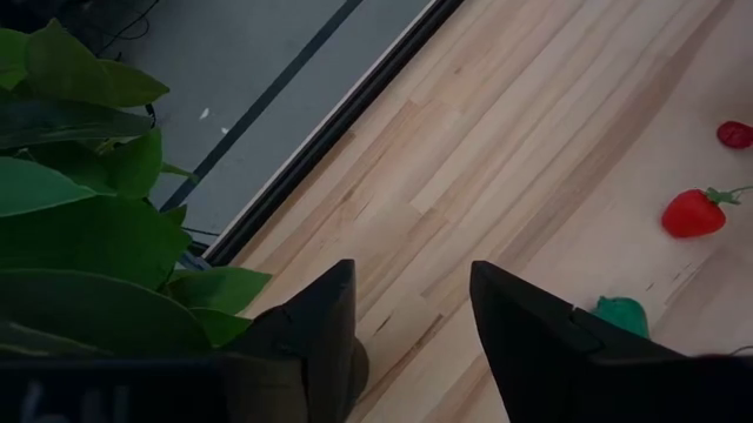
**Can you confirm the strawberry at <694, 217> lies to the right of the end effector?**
yes

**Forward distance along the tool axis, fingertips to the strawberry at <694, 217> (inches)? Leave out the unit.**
8.4

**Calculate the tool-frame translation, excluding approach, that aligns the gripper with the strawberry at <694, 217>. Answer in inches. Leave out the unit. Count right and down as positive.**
[10.4, 2.3]

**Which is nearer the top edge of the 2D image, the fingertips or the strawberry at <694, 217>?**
the strawberry at <694, 217>

